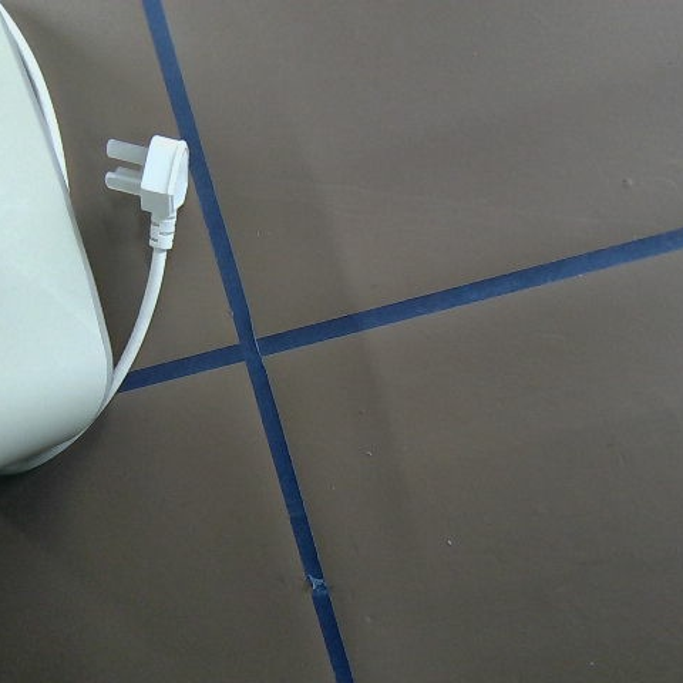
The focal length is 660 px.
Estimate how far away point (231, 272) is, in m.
0.350
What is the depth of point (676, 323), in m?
0.327
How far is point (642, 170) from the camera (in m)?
0.321
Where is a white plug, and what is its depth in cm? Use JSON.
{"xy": [158, 181], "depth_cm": 31.6}
